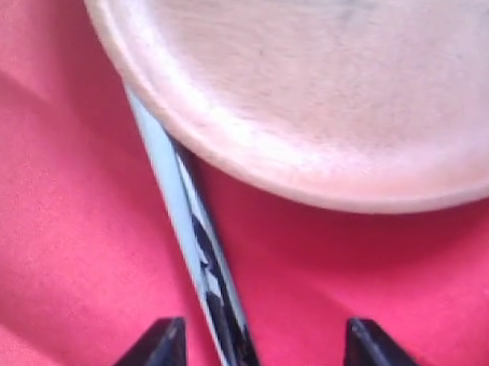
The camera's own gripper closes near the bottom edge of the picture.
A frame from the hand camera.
* **finger alignment to the cloth at column 51, row 259:** Left by 2 inches, up by 0 inches
* **the cloth at column 51, row 259 approach depth from fingertips:** 1 inch
